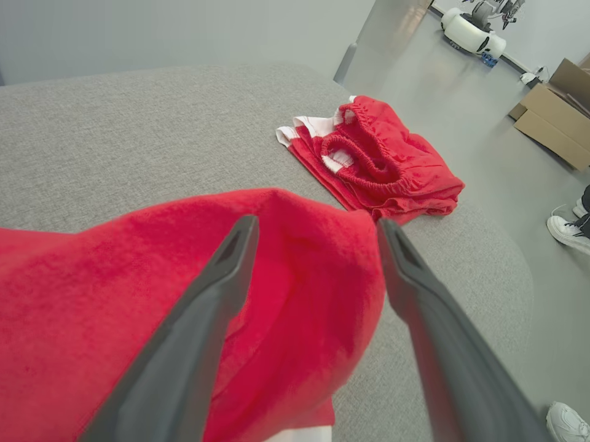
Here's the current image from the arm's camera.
How long would a straight line from the cardboard box near (573,123) to the spot at (437,295) be? Answer: About 269.2 cm
How far back from the lens is the cardboard box near (573,123)? Answer: About 188.3 cm
depth of the spot at (438,70) Answer: About 224.6 cm
Quick sanity check: the spot at (361,203) more than 60 cm out from the camera? Answer: Nope
